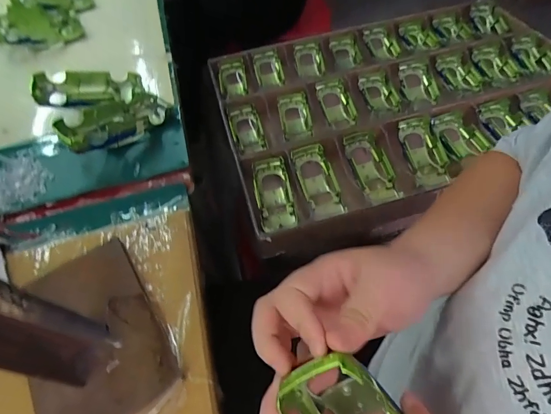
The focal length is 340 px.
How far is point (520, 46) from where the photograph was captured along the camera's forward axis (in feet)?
2.20

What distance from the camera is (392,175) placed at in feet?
1.70

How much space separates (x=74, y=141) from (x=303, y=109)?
1.315 feet

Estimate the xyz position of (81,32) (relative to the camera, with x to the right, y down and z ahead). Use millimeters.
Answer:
(-334, -299, 583)

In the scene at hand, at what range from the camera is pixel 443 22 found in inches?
30.26

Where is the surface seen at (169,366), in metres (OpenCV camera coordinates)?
(-0.081, 0.122, 0.260)

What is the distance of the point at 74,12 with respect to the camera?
0.62 metres

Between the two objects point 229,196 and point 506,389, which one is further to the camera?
point 229,196

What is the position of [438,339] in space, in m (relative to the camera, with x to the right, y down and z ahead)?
(0.133, 0.108, 0.277)

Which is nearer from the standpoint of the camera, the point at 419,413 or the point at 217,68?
the point at 419,413

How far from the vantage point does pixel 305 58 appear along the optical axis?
72.8cm

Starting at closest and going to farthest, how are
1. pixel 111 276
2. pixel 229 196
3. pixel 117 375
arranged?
1. pixel 117 375
2. pixel 111 276
3. pixel 229 196

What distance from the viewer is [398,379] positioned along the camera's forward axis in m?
0.33

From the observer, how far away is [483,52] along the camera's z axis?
2.218 ft

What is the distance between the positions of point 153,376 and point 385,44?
753 mm

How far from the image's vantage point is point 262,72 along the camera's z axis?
0.76 meters

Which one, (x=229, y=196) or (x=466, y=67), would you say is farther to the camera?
(x=229, y=196)

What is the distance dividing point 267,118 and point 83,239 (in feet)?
1.29

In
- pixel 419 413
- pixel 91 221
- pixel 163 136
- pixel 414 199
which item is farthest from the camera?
pixel 414 199

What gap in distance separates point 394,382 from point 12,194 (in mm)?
453

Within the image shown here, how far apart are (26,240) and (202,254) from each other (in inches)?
28.88

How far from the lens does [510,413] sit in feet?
0.67

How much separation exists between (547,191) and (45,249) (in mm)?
428
